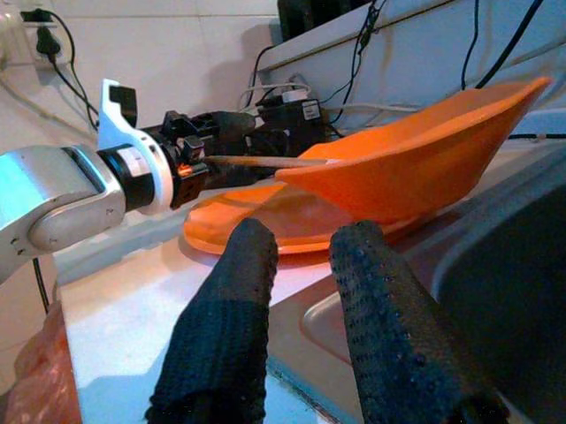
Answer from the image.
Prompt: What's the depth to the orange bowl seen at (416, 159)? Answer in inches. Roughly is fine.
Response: 8 in

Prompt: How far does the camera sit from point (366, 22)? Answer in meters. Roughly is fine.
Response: 0.58 m

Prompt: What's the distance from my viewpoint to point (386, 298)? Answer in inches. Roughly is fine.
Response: 3 in

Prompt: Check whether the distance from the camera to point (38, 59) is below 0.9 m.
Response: yes

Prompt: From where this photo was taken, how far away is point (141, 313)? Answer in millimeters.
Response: 222 mm

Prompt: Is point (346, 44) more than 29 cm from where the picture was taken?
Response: yes

